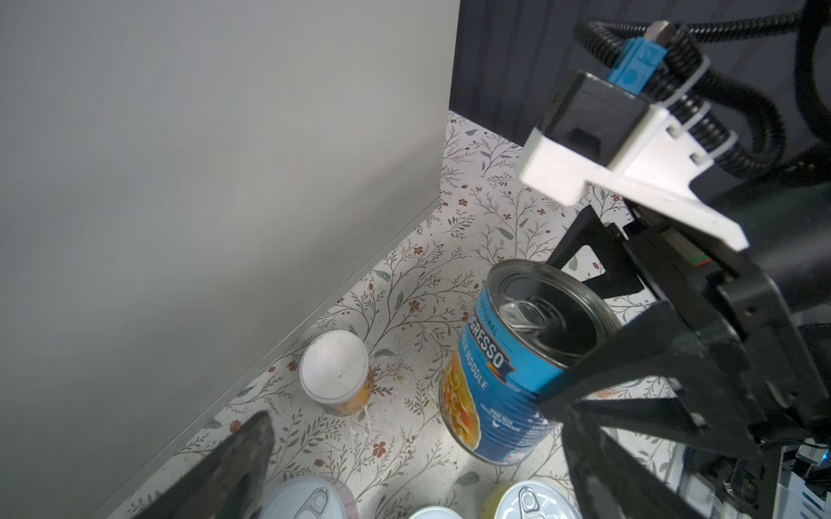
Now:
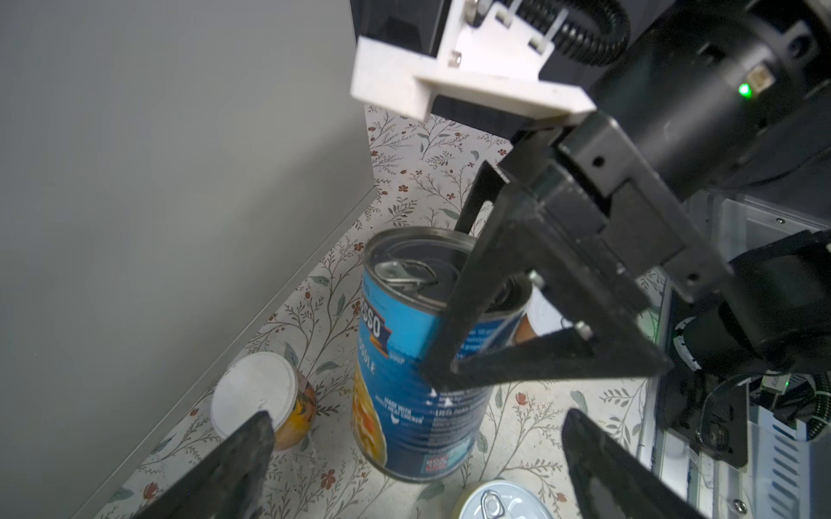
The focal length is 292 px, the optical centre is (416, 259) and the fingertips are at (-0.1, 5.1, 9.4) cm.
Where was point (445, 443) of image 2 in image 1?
[529, 445]
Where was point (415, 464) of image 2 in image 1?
[501, 453]
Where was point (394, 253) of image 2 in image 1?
[505, 288]
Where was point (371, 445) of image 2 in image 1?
[464, 433]
